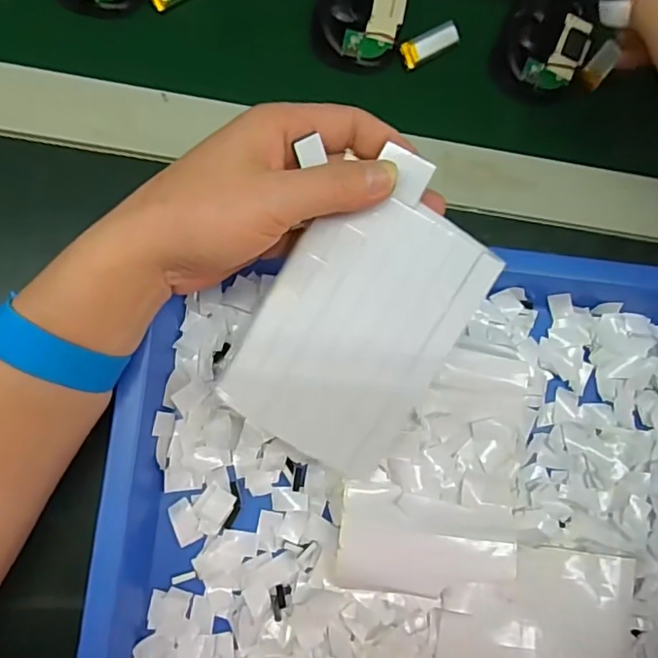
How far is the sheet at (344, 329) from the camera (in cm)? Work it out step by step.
Opposite edges: (430, 163), (261, 431)
Physical size ≈ 14.9 cm
Size in pixels = √((430 − 261)² + (431 − 163)²) = 317 px
Focal length ≈ 570 px
Distance from the camera = focal length × physical size / size in pixels = 570 × 14.9 / 317 = 26.8 cm
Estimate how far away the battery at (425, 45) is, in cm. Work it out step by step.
Opposite edges: (402, 59), (458, 30)
Physical size ≈ 4.0 cm
Size in pixels = √((458 − 402)² + (59 − 30)²) = 63 px
Distance from the camera = focal length × physical size / size in pixels = 570 × 4.0 / 63 = 36.2 cm
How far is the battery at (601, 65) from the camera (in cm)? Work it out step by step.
Opposite edges: (618, 44), (585, 84)
Physical size ≈ 3.4 cm
Size in pixels = √((618 − 585)² + (84 − 44)²) = 52 px
Distance from the camera = focal length × physical size / size in pixels = 570 × 3.4 / 52 = 37.3 cm
